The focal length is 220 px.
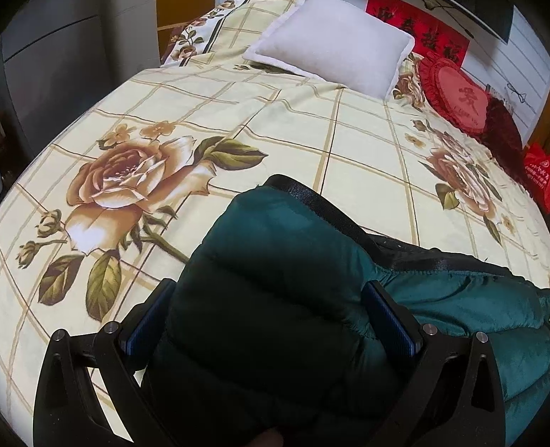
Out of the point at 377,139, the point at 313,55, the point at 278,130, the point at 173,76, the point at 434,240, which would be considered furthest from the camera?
the point at 313,55

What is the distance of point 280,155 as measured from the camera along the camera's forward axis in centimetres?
23.0

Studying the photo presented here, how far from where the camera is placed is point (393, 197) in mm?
218

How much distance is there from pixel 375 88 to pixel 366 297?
555mm

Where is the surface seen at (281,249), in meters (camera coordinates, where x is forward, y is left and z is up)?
(0.106, -0.003, -0.013)

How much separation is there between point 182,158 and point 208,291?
16.8 cm

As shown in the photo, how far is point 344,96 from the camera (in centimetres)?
38.5

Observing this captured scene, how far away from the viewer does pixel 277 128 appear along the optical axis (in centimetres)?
26.2

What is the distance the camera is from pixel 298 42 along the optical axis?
1.343 feet

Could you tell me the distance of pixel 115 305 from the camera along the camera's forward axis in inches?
4.61

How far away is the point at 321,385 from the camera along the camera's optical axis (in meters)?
0.076

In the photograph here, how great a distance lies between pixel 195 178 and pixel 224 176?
0.028 metres

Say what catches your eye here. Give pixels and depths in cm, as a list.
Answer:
- green puffer jacket (273, 268): 10.4 cm
- floral bedspread (308, 134): 26.6 cm

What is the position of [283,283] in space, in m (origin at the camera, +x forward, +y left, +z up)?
(0.103, -0.004, -0.029)

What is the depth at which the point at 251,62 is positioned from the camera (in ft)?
1.521

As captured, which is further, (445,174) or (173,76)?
(173,76)

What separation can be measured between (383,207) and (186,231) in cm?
18.9

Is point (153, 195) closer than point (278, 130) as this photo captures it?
Yes
